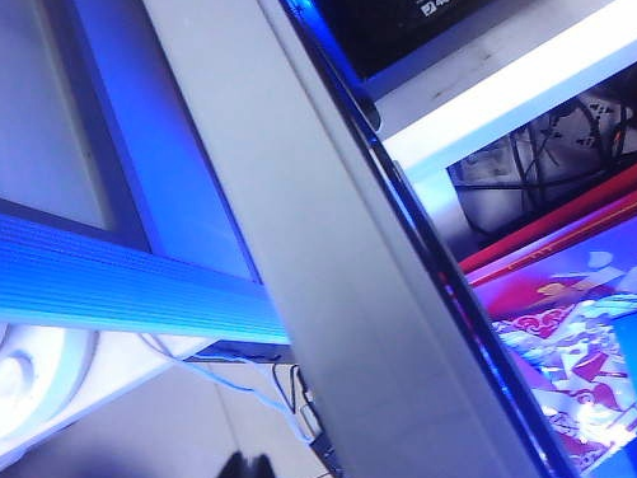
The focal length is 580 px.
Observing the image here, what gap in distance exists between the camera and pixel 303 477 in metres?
1.237

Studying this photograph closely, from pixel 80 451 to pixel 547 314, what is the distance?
1234 mm

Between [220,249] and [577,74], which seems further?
[220,249]

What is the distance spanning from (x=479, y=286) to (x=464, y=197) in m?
0.216

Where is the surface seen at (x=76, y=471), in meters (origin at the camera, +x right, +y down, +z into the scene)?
(-0.602, 0.579, 1.441)

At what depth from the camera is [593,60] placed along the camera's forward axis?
1.310 feet

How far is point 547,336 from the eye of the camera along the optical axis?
0.714 m

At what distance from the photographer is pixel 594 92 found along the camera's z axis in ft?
2.399

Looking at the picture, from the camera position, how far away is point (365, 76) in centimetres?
38.1

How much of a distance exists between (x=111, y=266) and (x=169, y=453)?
114.9cm

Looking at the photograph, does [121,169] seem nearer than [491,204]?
Yes

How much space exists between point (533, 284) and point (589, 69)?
29.0cm

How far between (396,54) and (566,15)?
12.3 cm

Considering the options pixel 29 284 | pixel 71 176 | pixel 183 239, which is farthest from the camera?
pixel 183 239

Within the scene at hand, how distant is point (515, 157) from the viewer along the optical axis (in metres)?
0.775

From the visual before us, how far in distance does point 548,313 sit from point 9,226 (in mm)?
585

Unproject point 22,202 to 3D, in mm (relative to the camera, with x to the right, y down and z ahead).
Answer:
(-163, -20, 316)

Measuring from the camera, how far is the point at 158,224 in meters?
0.432

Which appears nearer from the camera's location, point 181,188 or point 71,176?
point 71,176

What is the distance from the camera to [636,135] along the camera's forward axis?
737 millimetres

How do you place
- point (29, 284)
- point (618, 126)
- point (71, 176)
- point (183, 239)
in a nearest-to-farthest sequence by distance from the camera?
point (29, 284)
point (71, 176)
point (183, 239)
point (618, 126)

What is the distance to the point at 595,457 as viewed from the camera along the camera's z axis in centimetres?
79.1

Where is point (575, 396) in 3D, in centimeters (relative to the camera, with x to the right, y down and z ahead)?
(35.3, 21.6, 80.9)
